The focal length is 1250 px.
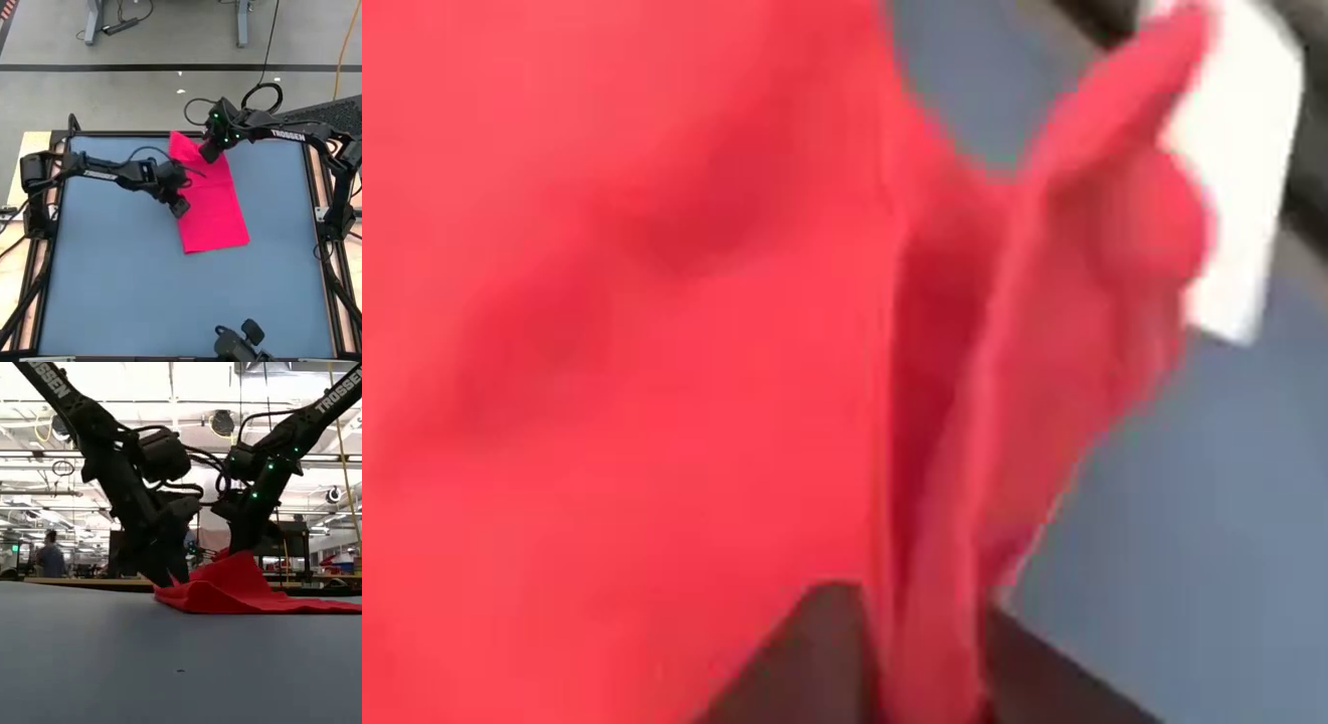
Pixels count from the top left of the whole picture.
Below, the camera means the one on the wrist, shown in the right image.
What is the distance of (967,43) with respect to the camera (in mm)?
186

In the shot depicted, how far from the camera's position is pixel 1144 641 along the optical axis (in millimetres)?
169

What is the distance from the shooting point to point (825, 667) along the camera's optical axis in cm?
8.8

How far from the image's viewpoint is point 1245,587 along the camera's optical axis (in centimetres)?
17.0

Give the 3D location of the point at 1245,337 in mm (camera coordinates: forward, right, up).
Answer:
(172, 53, 3)

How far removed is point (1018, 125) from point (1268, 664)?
8.1cm

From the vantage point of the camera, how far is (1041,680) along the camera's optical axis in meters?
0.09

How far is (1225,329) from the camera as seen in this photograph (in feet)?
0.55

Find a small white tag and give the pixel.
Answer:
(1233, 79)

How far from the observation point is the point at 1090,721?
0.265 ft

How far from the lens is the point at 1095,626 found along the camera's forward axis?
169 mm

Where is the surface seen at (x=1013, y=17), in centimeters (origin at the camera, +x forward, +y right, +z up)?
(18.7, 2.4, 4.9)
